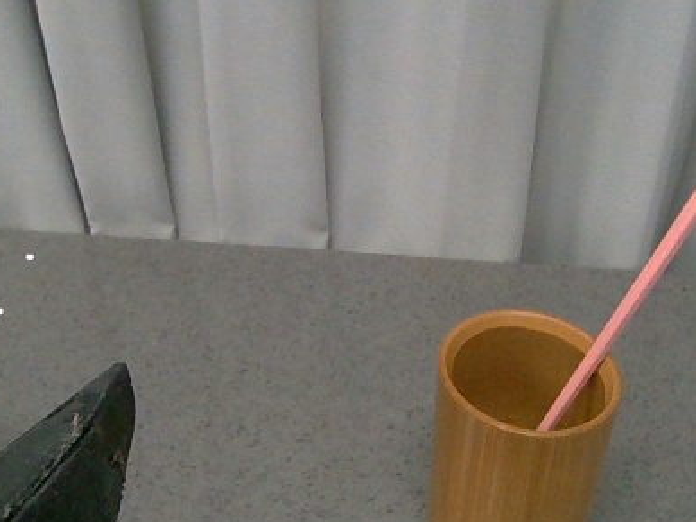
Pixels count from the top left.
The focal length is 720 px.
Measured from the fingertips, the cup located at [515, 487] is 9 in away.
